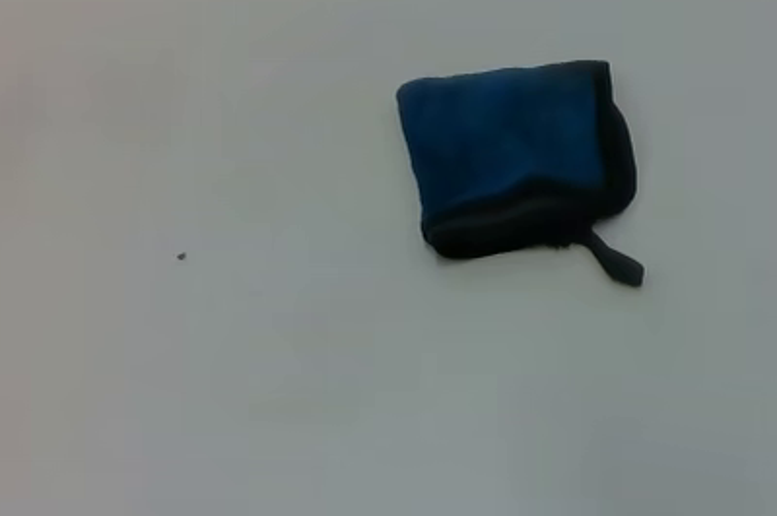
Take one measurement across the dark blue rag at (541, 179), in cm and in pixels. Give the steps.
Real size ≈ 10.7 cm
Edges: (420, 192), (635, 170)
Size in the image = sqrt((635 - 420)^2 + (192 - 170)^2) = 216 px
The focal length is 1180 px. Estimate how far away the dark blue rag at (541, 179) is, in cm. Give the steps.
Distance = focal length * real size / size in the image = 1180 * 10.7 / 216 = 58.5 cm
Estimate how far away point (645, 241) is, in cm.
57.5
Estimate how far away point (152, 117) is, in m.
0.634
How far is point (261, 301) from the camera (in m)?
0.568
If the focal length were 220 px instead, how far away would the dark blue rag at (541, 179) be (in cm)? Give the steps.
Distance = focal length * real size / size in the image = 220 * 10.7 / 216 = 10.9 cm
